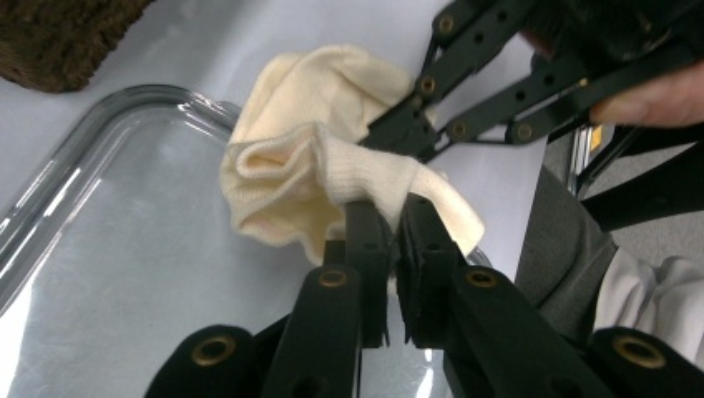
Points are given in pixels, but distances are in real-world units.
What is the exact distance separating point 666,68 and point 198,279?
173 millimetres

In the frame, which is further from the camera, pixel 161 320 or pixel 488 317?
pixel 161 320

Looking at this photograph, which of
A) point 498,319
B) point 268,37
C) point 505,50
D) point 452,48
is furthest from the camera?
point 505,50

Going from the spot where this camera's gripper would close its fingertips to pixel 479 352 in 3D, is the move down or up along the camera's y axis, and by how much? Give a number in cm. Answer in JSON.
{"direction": "down", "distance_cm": 1.6}

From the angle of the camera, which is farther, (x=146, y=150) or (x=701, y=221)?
(x=701, y=221)

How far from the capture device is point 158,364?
128mm

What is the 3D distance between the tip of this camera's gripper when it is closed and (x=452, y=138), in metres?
0.048

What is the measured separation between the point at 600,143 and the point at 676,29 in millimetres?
1264

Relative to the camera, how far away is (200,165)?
14.6cm

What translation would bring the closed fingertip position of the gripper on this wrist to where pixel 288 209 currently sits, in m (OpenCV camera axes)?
(-0.030, -0.004, 0.001)

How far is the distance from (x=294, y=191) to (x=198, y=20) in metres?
0.106

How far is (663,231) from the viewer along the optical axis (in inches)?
50.08

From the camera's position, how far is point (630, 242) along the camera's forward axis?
1.183 meters

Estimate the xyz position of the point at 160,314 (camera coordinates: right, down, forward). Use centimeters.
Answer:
(-7.0, 4.2, 13.1)

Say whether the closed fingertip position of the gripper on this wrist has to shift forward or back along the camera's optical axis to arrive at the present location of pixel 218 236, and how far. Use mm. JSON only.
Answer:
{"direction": "forward", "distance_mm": 30}

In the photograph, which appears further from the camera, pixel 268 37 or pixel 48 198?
pixel 268 37

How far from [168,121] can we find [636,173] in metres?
1.576

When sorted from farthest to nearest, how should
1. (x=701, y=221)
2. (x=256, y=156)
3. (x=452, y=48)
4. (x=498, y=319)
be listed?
(x=701, y=221) → (x=452, y=48) → (x=256, y=156) → (x=498, y=319)

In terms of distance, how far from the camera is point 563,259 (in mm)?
327

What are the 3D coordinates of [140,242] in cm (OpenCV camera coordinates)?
(-7.8, 1.6, 13.3)

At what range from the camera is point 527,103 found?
0.125 meters

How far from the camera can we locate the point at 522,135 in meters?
0.129

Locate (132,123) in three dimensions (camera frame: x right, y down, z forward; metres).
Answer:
(-0.085, -0.029, 0.139)

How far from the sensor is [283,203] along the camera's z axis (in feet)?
0.368

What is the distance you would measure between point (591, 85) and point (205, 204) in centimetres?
14.5

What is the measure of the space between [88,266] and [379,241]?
109mm

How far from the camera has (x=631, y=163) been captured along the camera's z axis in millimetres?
1279
